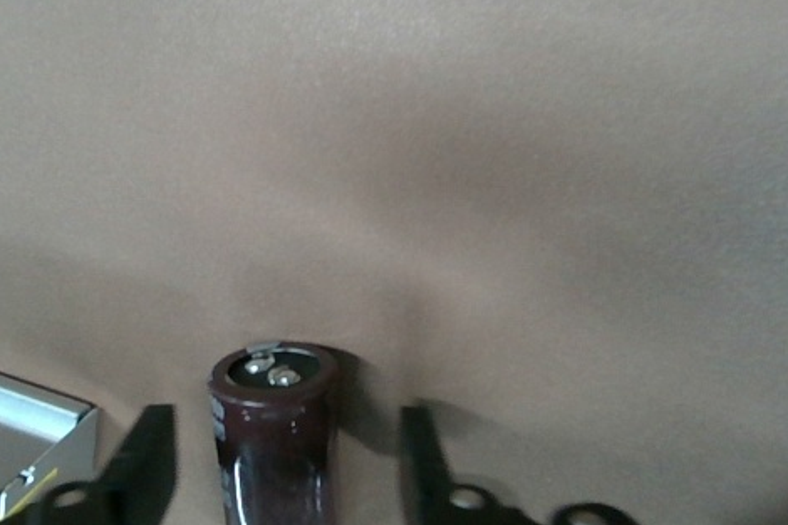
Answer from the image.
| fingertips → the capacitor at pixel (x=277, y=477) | 3 cm. |
